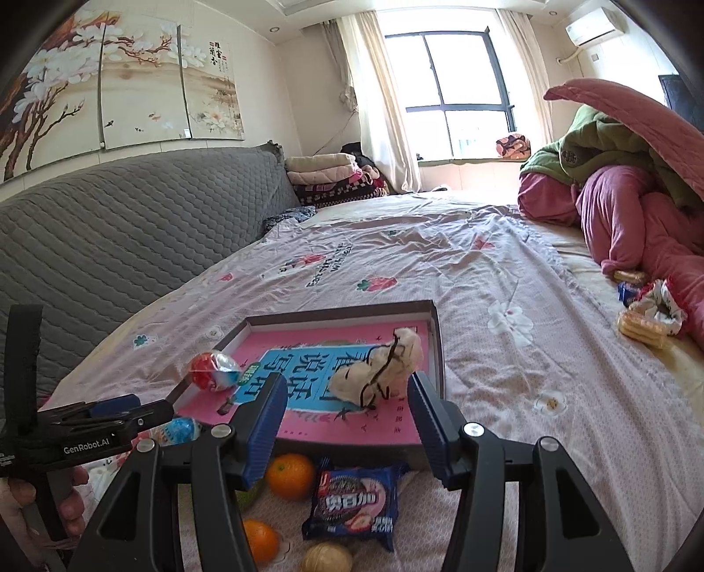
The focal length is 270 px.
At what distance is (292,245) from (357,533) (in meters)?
0.852

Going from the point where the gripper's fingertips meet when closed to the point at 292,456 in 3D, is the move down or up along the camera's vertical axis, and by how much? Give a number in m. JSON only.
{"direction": "down", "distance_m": 0.079}

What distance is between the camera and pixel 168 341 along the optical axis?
1.515 ft

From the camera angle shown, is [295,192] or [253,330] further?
[295,192]

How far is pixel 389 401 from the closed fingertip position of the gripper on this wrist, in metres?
0.128

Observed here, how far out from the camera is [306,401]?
0.877ft

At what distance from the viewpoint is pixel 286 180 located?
1778 mm

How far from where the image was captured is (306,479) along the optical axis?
0.555 feet

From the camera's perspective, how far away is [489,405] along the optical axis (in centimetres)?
21.5

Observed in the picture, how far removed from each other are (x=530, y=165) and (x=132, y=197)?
1.435m

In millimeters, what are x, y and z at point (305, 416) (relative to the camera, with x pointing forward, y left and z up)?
(248, 43, -107)

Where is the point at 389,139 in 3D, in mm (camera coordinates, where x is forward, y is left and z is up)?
(2253, -387, 1642)

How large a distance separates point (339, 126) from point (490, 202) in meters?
2.165

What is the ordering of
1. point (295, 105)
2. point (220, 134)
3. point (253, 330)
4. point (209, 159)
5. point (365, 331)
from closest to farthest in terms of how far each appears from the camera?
point (365, 331)
point (253, 330)
point (209, 159)
point (220, 134)
point (295, 105)

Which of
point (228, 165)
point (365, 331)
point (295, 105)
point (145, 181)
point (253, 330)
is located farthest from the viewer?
point (295, 105)

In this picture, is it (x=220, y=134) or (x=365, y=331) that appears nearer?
(x=365, y=331)

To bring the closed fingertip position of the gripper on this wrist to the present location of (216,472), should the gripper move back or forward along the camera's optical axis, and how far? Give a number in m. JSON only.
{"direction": "back", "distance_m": 0.074}

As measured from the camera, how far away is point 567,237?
0.536 metres

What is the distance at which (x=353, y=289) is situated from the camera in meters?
0.515

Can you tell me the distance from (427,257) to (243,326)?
1.329ft

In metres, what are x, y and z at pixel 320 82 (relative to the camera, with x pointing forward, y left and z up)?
(2.137, 0.315, 2.409)

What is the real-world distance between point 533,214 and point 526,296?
1.829 ft

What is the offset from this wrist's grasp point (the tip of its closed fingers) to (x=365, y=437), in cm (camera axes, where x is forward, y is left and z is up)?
(8.1, -1.2, -7.3)

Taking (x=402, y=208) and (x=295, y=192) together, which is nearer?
(x=402, y=208)

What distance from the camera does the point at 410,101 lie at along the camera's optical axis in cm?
261.6

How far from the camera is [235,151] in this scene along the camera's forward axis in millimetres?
1311

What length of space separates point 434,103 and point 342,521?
381.4 cm
